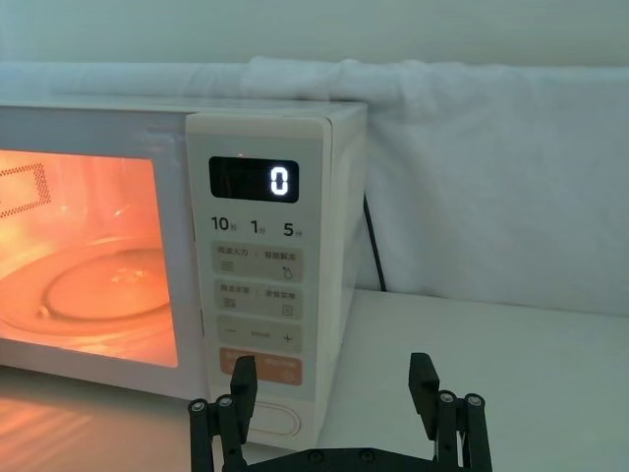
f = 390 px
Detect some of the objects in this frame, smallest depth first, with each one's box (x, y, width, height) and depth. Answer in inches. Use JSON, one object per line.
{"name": "white cloth", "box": [0, 58, 629, 258], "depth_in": 18.3}
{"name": "white microwave oven", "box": [0, 96, 366, 352], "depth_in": 21.1}

